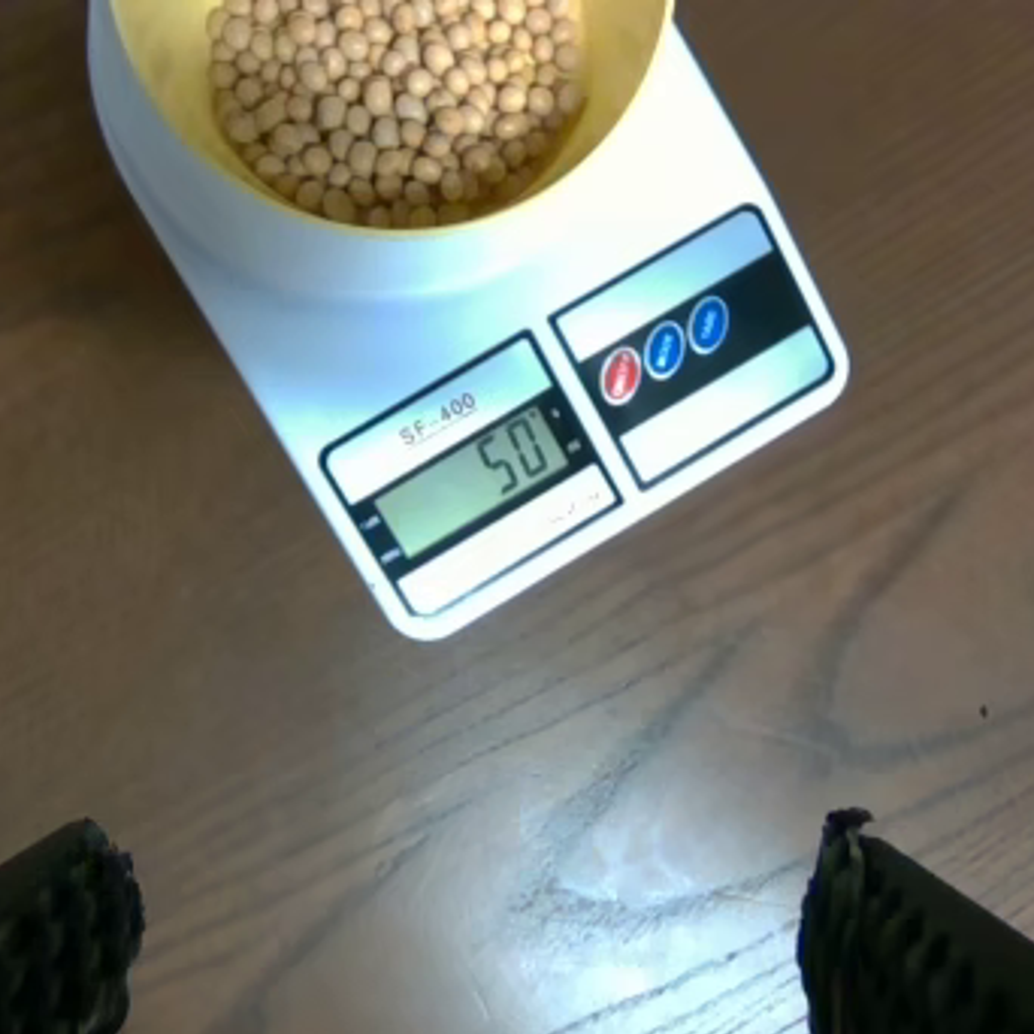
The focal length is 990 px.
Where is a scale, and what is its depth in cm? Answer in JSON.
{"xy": [515, 376], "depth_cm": 26.8}
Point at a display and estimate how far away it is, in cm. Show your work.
Pixel: (509, 458)
Edge pixels: (392, 529), (551, 435)
Size in pixels = sqrt((551 - 392)**2 + (529 - 435)**2) = 185 px
Actual size ~ 5.1 cm
Depth = focal length * actual size / size in pixels = 990 * 5.1 / 185 = 27.3 cm
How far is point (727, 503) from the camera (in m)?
0.294
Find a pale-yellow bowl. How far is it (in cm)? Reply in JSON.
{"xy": [152, 49], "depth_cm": 20.7}
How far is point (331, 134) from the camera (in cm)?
23.1
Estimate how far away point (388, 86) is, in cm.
23.1
